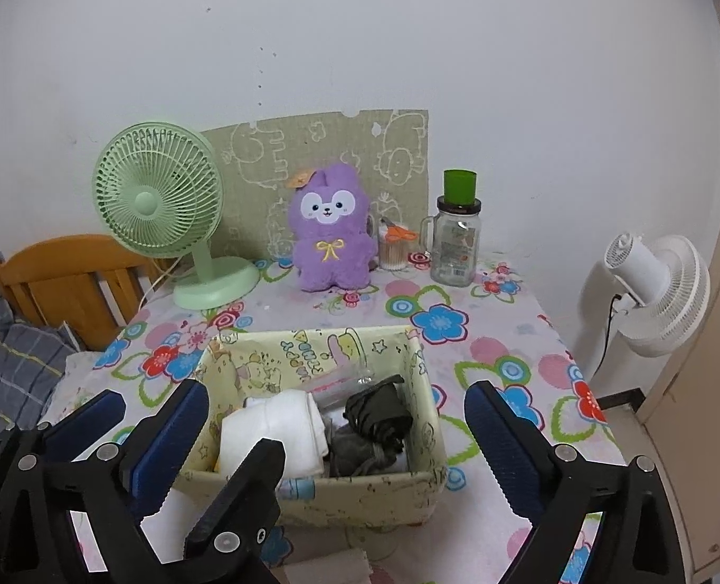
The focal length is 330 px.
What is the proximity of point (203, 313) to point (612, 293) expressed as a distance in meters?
0.986

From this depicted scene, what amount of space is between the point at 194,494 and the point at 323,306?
352mm

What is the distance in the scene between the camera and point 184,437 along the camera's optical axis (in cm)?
8.1

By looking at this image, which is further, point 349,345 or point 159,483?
point 349,345

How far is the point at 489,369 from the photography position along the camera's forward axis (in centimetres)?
36.6

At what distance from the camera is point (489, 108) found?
0.502 meters

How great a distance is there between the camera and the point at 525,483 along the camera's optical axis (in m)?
0.067

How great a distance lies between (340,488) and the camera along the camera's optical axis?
0.167 m

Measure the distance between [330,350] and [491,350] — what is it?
22.1cm

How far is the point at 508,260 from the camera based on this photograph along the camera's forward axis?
0.661 metres

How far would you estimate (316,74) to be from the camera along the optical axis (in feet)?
1.560

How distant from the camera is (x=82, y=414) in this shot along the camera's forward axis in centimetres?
10.2

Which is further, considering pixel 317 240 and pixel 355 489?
pixel 317 240

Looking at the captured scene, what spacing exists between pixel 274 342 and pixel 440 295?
305mm

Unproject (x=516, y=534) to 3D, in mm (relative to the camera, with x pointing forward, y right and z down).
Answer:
(194, 137, 203)

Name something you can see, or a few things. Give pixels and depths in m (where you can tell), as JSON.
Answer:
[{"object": "wooden bed", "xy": [69, 285], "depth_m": 0.655}, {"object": "purple plush toy", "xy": [331, 232], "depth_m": 0.507}, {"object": "cotton-swab cup", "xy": [394, 248], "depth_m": 0.561}, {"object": "clear plastic packet", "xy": [339, 385]}, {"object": "green desk fan", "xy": [164, 211], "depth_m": 0.376}, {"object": "white floor fan", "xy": [655, 295]}]

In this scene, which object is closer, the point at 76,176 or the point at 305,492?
the point at 305,492

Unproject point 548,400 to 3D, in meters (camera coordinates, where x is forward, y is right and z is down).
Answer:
(0.314, 0.219, 0.123)
